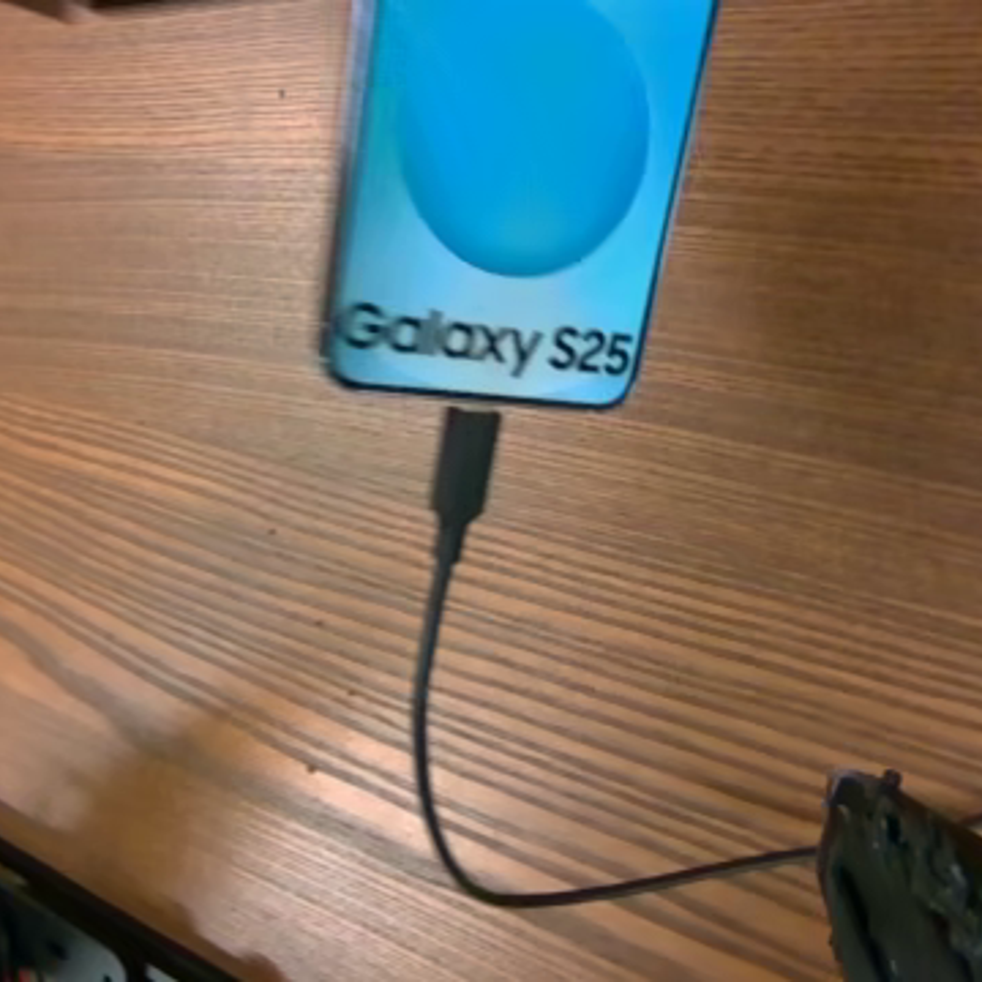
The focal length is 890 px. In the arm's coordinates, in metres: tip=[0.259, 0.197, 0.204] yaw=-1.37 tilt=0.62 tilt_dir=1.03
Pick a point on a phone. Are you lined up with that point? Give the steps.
Phone: pixel (525, 96)
Spot straight below the gripper: (711, 582)
Error right in the picture ~ -0.011 m
Error up in the picture ~ 0.104 m
Picture right, in the arm's axes = (cos(yaw), sin(yaw)) = (cos(-1.37), sin(-1.37)) = (0.199, -0.980)
Picture up, in the arm's axes = (-sin(yaw), cos(yaw)) = (0.980, 0.199)
Move = error right * picture right + error up * picture up = -0.011 * (0.199, -0.980) + 0.104 * (0.980, 0.199) = (0.100, 0.031) m
New position = tip + move = (0.259, 0.197) + (0.100, 0.031) = (0.359, 0.228) m
Distance to move = sqrt(0.100**2 + 0.031**2) = 0.105 m
Lined up (within 0.02 m)? 0.105 >= 0.02, so no
